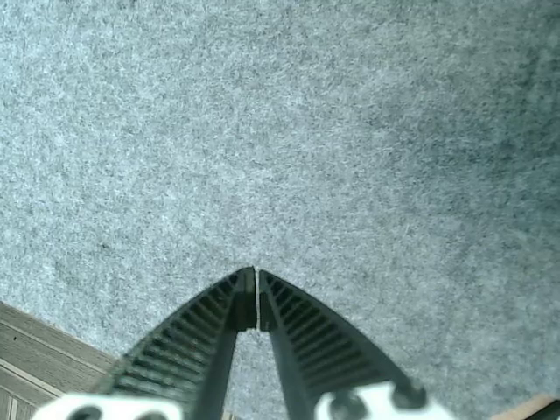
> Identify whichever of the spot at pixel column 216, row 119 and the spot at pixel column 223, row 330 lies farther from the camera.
the spot at pixel column 216, row 119
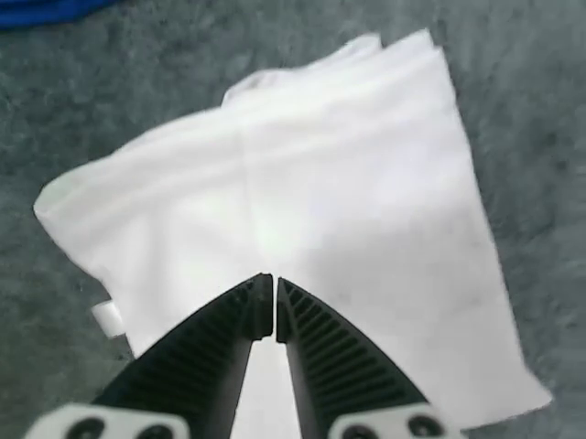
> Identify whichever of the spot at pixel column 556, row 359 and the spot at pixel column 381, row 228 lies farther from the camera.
the spot at pixel column 556, row 359
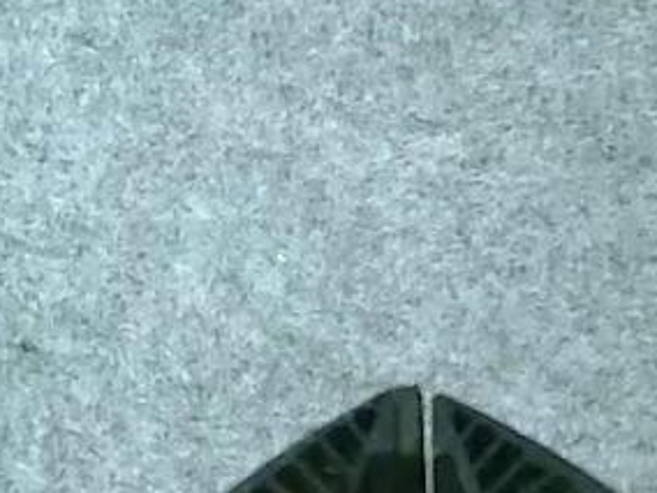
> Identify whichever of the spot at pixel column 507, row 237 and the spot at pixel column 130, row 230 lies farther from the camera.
the spot at pixel column 130, row 230
